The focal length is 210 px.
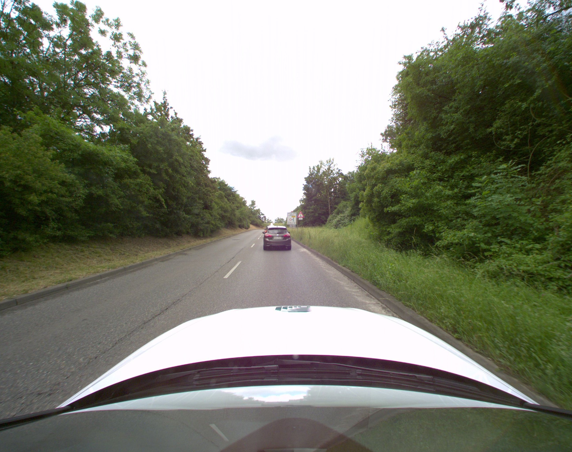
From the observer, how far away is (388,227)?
871 centimetres

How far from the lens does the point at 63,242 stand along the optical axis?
8.10 metres

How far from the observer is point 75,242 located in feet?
27.8

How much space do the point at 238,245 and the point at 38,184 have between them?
11064 mm

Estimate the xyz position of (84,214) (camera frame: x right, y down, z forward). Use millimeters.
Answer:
(-8450, -416, 8797)

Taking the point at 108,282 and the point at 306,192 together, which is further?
the point at 306,192

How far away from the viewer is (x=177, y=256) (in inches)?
429

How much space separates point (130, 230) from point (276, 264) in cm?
931

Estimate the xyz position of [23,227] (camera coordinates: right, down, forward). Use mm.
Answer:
(-8271, 77, 6638)

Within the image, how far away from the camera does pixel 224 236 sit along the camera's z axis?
86.6 feet

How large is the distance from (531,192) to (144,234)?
1718 centimetres

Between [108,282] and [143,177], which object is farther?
[143,177]

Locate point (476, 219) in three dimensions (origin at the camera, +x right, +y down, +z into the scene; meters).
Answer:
(4.60, -0.13, 5.28)

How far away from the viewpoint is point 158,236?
47.6ft

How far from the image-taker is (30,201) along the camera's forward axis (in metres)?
6.13

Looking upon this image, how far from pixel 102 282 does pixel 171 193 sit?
32.7 feet

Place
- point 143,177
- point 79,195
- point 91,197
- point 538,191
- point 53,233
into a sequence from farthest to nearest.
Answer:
point 143,177 → point 91,197 → point 79,195 → point 53,233 → point 538,191

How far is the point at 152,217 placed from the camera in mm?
13266

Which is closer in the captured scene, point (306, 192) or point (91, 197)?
point (91, 197)

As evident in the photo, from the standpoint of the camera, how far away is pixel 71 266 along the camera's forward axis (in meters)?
7.18

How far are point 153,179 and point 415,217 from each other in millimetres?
12847

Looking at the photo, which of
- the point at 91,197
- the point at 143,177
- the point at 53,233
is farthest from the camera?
the point at 143,177

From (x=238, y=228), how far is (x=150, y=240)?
3760 cm
